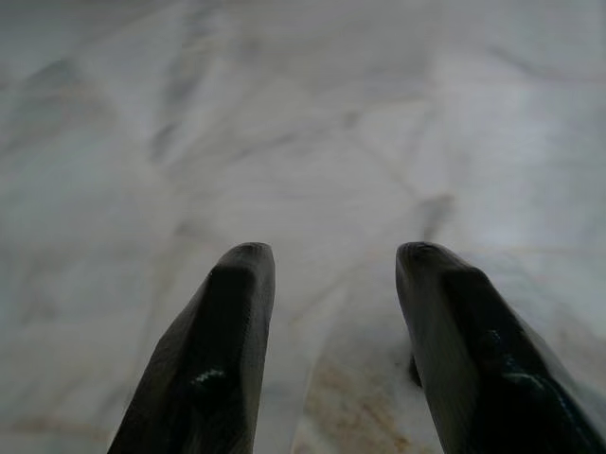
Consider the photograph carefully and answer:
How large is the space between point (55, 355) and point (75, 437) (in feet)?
0.569

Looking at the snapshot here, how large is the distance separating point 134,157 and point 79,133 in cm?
14.9

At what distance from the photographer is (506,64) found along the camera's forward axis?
2.715 feet

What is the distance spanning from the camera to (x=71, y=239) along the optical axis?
82.7 centimetres

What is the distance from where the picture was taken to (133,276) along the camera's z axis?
80.5cm

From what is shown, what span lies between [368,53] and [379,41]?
0.038 meters

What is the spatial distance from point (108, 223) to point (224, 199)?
0.850ft

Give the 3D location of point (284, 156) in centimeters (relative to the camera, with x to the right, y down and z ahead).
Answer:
(-4.0, -14.7, 80.6)

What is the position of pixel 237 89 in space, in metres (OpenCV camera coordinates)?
(-0.144, -0.298, 0.832)

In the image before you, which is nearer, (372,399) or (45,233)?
(372,399)

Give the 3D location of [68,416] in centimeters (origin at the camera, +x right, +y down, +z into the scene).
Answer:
(-48.9, 39.8, 79.8)

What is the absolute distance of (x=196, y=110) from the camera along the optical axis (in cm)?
83.0

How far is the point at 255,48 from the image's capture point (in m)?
0.848

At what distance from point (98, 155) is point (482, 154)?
0.827 meters

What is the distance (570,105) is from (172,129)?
861mm

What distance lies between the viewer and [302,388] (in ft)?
2.187

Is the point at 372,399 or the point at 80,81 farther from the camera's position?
the point at 80,81

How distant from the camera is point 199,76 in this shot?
0.844m

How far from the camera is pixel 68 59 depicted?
0.887 metres

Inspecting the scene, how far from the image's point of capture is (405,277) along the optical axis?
0.095 meters

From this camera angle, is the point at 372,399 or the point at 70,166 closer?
the point at 372,399
